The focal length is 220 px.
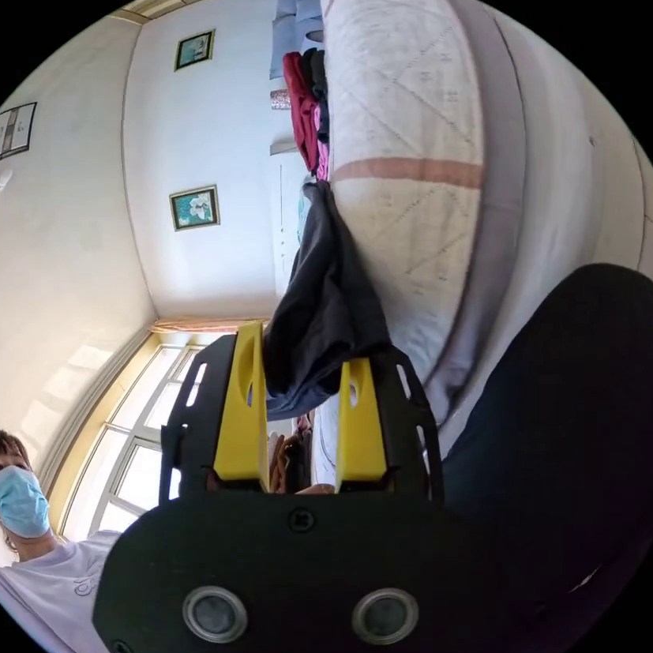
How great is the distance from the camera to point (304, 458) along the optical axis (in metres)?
0.828

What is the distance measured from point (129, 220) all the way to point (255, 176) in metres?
1.839

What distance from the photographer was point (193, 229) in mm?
2320

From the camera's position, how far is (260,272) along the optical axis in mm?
2730

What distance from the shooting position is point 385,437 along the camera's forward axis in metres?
0.066

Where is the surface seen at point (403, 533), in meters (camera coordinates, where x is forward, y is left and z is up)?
(0.037, -0.020, -0.049)

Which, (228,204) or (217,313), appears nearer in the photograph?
(228,204)

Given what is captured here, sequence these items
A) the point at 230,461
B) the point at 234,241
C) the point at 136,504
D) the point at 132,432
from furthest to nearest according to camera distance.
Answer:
the point at 234,241 → the point at 132,432 → the point at 136,504 → the point at 230,461

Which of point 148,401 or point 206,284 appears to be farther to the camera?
point 206,284

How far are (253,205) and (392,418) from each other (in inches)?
108.56

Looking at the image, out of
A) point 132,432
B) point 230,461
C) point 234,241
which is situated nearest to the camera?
point 230,461

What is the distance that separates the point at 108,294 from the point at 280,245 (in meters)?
2.263

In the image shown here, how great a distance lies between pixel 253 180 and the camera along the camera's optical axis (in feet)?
6.934

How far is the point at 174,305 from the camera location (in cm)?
281.3

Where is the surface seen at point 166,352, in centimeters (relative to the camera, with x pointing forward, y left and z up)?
(286.6, 249.4, -34.8)

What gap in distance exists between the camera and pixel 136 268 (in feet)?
7.583

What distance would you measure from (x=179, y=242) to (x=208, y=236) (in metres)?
0.414

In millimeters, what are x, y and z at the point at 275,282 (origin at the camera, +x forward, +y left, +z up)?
(2825, 660, 586)

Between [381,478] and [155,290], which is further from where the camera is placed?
[155,290]

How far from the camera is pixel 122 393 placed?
196.4cm

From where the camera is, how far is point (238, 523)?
0.036m

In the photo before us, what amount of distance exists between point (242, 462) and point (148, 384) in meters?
3.324

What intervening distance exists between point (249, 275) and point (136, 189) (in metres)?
2.009
